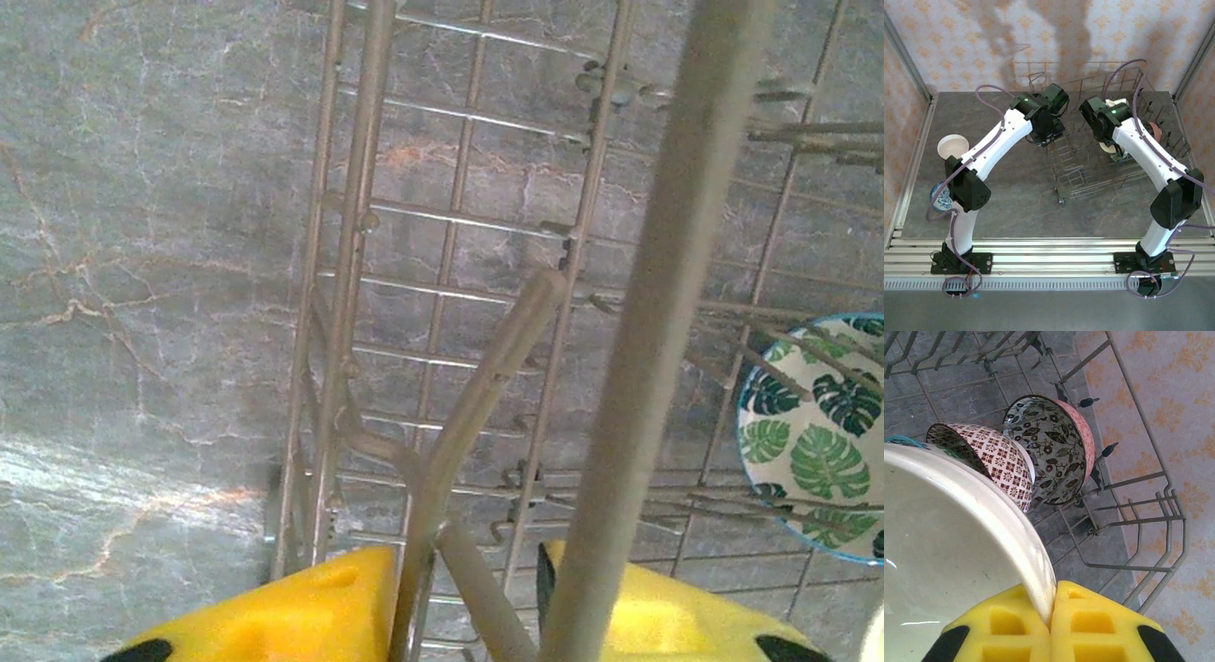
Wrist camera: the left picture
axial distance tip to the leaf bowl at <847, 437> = 20 centimetres
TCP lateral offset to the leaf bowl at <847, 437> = Right: 20 centimetres
